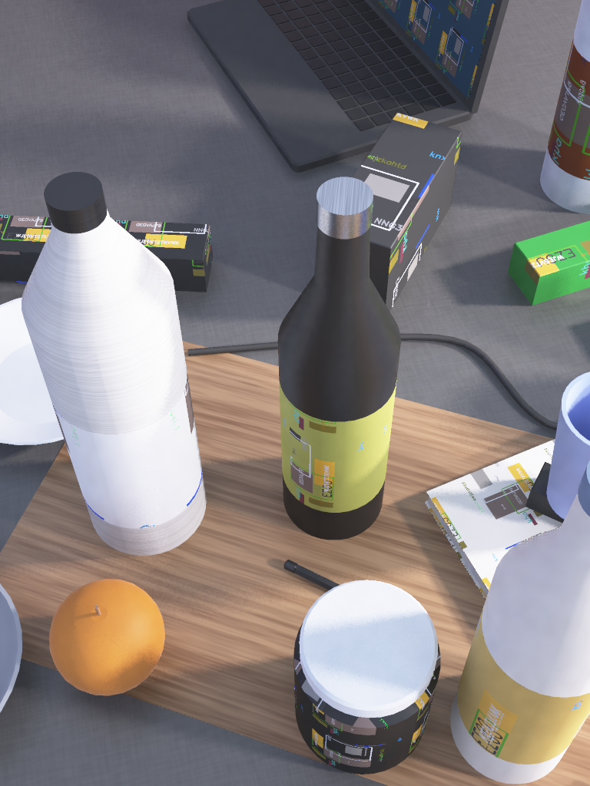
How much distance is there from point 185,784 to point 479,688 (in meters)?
0.20

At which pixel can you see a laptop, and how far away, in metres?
[350, 66], 1.081 metres

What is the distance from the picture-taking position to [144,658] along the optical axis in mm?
639

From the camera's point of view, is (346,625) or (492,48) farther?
(492,48)

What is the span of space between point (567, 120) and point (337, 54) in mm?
305

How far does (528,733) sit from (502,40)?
824 mm

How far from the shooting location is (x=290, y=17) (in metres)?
1.14

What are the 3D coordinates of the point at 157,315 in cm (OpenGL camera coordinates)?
(-7.7, 4.3, -56.4)

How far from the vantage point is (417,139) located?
0.89 m

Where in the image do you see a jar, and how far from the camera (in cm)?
(365, 675), 56.6 cm

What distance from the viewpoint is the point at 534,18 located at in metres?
1.16

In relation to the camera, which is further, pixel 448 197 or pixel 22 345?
pixel 448 197

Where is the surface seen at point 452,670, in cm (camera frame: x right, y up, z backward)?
(10.7, -18.9, -68.3)

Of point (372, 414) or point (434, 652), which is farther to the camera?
point (372, 414)

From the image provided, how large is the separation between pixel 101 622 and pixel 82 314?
0.21 m

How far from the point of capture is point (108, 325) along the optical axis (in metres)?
0.55

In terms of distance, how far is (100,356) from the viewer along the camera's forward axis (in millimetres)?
556

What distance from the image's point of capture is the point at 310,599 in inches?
28.17

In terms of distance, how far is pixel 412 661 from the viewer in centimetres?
57.1
